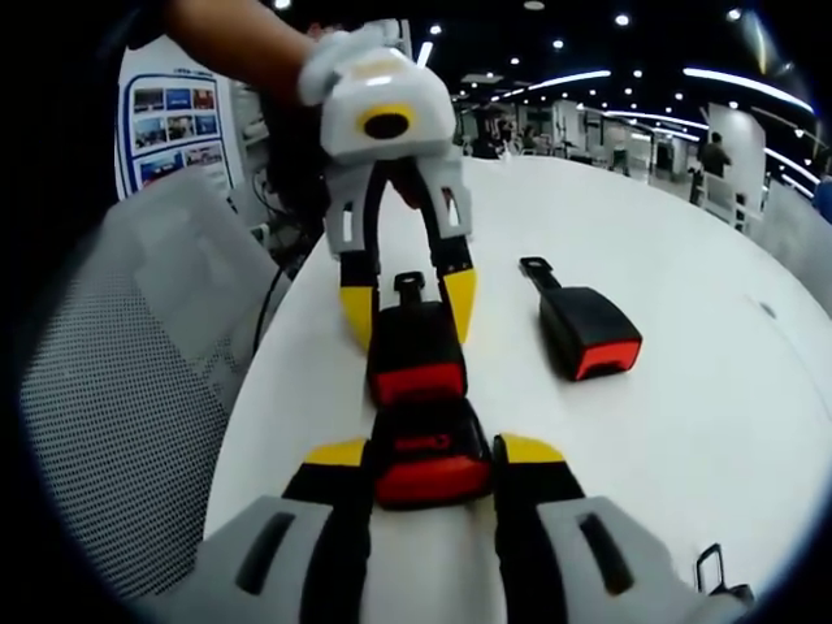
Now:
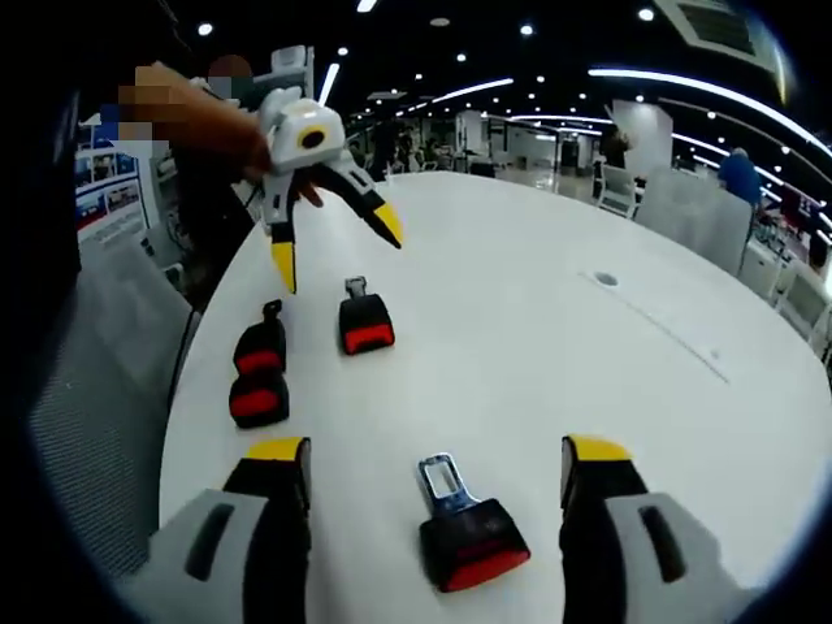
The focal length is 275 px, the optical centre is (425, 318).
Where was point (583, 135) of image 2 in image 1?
[677, 138]
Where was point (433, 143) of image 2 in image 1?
[531, 131]
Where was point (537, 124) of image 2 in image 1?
[633, 121]
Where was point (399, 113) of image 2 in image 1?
[495, 98]
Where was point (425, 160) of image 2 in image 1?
[524, 147]
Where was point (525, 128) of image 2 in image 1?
[621, 124]
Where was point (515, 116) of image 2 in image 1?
[611, 111]
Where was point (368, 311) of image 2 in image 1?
[605, 316]
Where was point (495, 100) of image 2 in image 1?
[592, 92]
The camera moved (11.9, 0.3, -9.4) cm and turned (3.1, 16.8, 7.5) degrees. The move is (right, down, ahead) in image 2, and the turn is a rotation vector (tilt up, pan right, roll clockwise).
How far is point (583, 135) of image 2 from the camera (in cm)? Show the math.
Same point in image 1: (677, 138)
Lens distortion: too large to triangulate
Depth ≈ 408.2 cm
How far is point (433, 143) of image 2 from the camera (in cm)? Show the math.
Same point in image 1: (531, 131)
Lens distortion: too large to triangulate
Depth ≈ 497.9 cm
